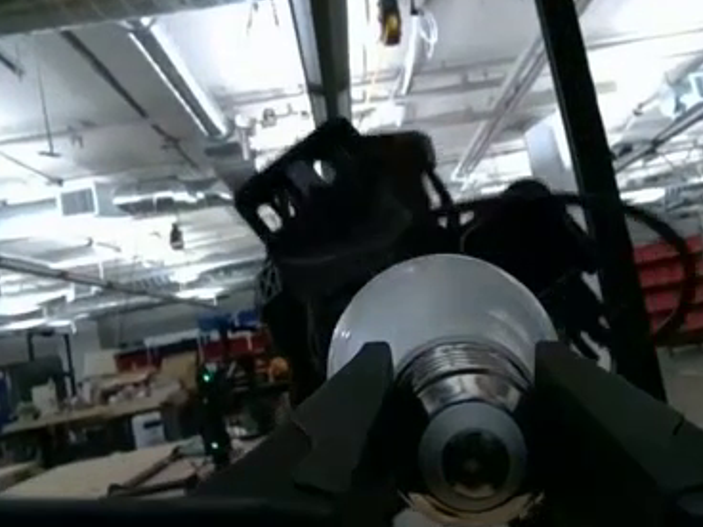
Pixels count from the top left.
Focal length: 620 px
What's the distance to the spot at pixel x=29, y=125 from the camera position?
3.85 metres
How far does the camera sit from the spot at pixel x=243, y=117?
3.93 metres
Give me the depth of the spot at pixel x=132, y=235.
5.06 metres
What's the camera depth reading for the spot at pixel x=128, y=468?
2.52 metres
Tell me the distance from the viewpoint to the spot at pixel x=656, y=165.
4.89 metres
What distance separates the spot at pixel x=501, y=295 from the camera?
0.12 metres
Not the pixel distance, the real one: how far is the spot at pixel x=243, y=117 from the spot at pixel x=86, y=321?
2.15 metres
